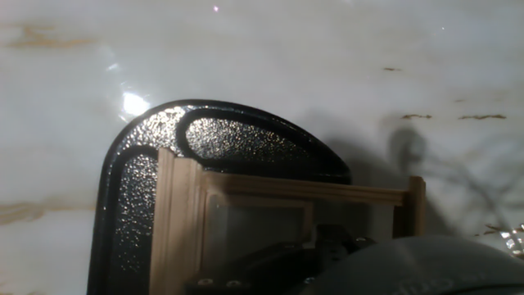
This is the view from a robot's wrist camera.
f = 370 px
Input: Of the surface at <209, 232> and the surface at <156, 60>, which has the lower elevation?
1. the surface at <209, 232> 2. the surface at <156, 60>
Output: 2
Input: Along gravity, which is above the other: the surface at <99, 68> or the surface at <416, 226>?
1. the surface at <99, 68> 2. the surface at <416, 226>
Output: 2
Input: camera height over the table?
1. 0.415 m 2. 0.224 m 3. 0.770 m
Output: 2
